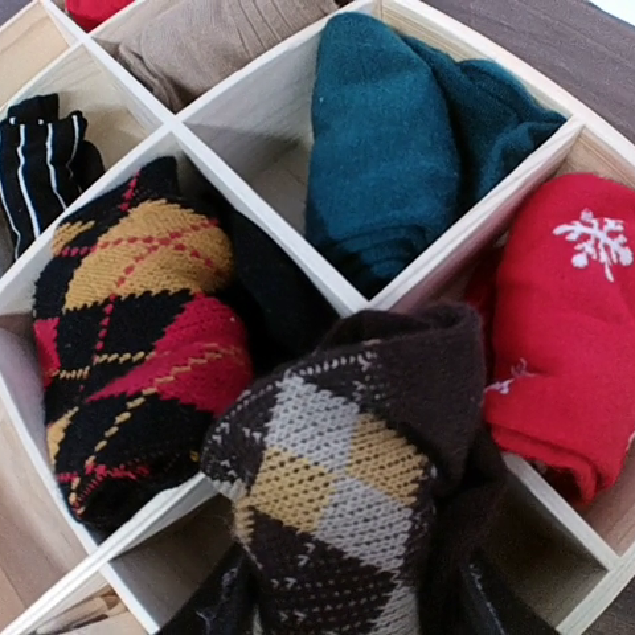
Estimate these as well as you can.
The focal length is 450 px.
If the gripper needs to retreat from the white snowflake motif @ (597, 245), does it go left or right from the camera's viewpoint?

Left

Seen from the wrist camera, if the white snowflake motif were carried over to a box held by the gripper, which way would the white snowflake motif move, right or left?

Left

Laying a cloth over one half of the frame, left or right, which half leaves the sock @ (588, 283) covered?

Right

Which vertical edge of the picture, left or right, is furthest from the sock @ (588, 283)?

Left

